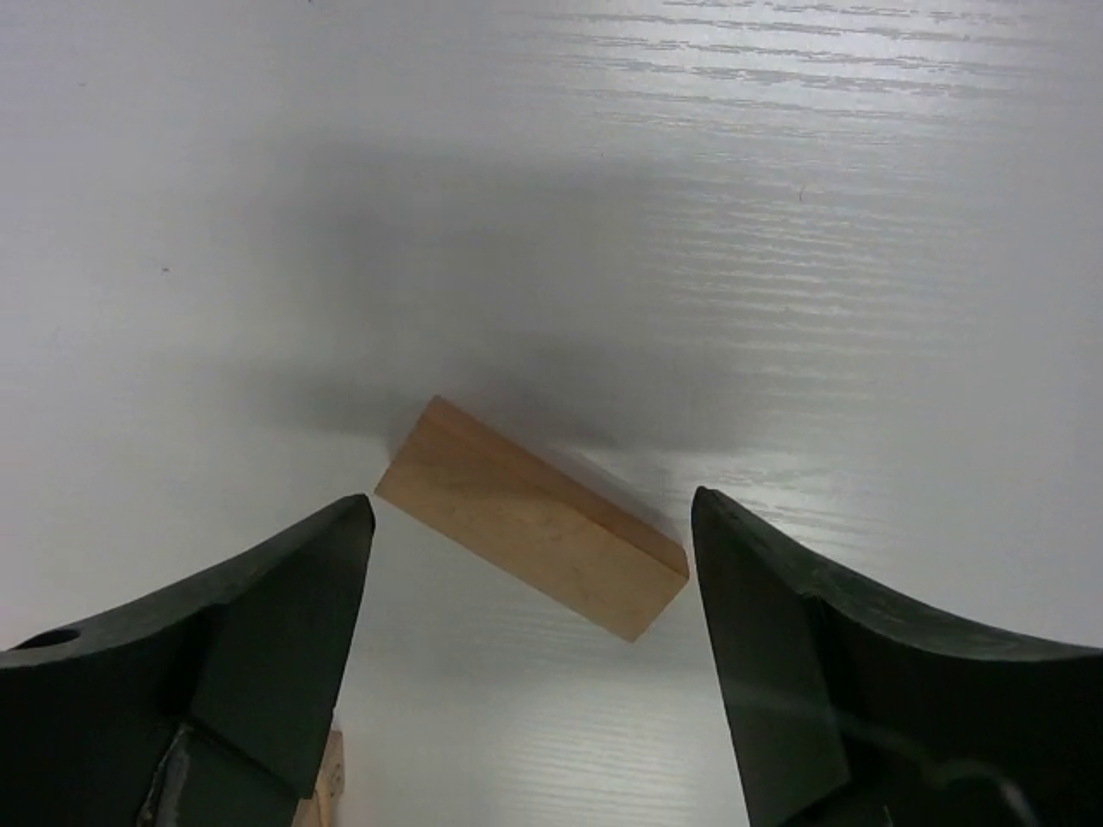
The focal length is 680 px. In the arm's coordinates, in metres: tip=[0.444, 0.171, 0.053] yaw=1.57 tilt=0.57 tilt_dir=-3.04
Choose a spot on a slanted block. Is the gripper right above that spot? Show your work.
Slanted block: pixel (531, 543)
Going straight down, the gripper lands at: (535, 488)
Error right in the image: about -0.002 m
Error up in the image: about -0.014 m
Image right, in the arm's axes = (cos(yaw), sin(yaw)) = (cos(1.57), sin(1.57)) = (0.001, 1.000)
Image up, in the arm's axes = (-sin(yaw), cos(yaw)) = (-1.000, 0.001)
Move = error right * image right + error up * image up = -0.002 * (0.001, 1.000) + (-0.014) * (-1.000, 0.001) = (0.014, -0.002) m
New position = tip + move = (0.444, 0.171) + (0.014, -0.002) = (0.458, 0.169) m
Distance to move = sqrt(0.014^2 + (-0.002)^2) = 0.014 m
Lined up (within 0.02 m)? 0.014 < 0.02, so yes
